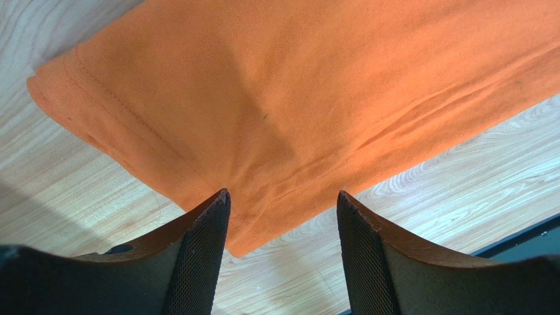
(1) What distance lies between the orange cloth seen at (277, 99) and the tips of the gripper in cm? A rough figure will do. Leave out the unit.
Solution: 5
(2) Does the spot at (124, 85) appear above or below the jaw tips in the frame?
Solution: above
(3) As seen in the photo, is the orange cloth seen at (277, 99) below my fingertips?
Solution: no
